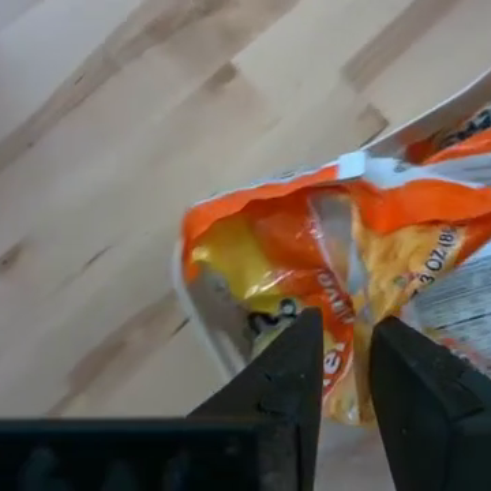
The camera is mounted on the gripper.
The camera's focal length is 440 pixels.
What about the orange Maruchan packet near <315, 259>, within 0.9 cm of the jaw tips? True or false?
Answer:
False.
